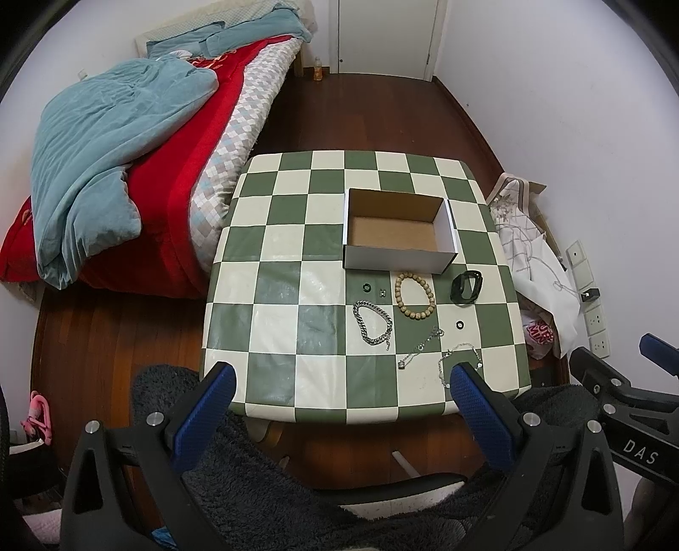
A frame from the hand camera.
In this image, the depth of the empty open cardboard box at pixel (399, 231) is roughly 18.8 in.
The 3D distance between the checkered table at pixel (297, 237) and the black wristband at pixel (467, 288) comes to 12.8 in.
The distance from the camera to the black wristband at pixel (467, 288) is 17.1 in.
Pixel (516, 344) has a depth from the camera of 15.4 in.
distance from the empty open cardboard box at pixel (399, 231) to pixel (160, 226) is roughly 20.3 in
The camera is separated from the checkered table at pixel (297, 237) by 18.5 in.
